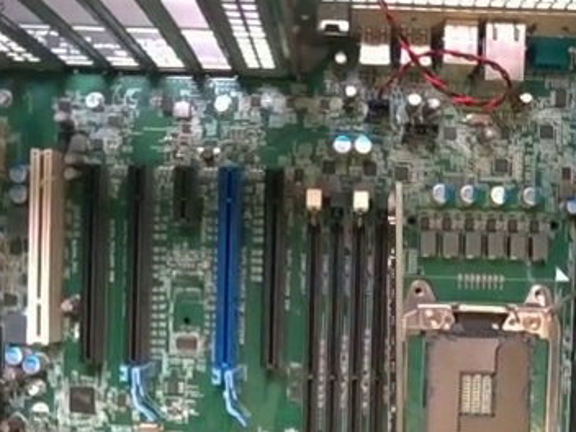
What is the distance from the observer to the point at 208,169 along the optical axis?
304 millimetres

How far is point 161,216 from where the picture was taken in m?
0.304

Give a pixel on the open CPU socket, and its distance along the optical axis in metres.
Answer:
(473, 391), 0.286 metres

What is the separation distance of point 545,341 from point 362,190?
0.362ft

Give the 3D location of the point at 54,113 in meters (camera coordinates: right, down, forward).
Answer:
(-0.106, -0.046, 0.310)

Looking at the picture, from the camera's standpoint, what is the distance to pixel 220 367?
287mm

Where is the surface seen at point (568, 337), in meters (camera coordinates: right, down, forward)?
(0.131, 0.057, 0.287)

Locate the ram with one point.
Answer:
(393, 324)

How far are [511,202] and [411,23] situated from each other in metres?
0.091

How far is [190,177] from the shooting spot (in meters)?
0.296

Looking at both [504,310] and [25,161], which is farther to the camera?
[25,161]

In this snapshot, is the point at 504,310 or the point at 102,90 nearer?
the point at 504,310

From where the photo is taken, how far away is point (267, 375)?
11.59 inches

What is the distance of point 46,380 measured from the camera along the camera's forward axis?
301 mm

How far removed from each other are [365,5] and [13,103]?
6.53 inches

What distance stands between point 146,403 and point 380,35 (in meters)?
0.195

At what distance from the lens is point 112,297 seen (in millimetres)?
303

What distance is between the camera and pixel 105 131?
1.014 feet
